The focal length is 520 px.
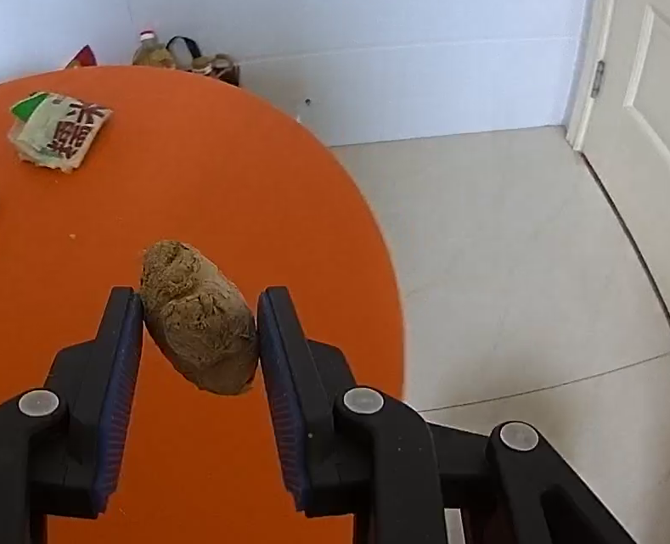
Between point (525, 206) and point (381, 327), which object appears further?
point (525, 206)

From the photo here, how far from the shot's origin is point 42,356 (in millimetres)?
251

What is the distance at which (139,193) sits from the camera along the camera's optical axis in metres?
0.33

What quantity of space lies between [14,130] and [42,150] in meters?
0.04

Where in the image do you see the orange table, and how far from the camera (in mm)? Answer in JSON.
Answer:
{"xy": [150, 543], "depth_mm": 198}

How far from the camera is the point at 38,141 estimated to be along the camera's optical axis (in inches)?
13.40

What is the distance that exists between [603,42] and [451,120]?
509 mm

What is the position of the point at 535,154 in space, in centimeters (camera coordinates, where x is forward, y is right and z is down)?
(144.0, 60.2, -30.7)

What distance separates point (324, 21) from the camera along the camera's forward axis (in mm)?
1173

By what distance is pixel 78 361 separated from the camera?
0.09m

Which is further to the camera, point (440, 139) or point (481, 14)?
point (440, 139)

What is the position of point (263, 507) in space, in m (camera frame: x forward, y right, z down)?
(0.214, -0.025, 0.105)

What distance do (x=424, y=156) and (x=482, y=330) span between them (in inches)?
21.88

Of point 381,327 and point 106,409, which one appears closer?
point 106,409

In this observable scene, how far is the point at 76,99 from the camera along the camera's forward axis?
405 millimetres

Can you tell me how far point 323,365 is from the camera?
96 millimetres

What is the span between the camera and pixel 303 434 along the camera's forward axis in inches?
3.13

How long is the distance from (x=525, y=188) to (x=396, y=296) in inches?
47.32
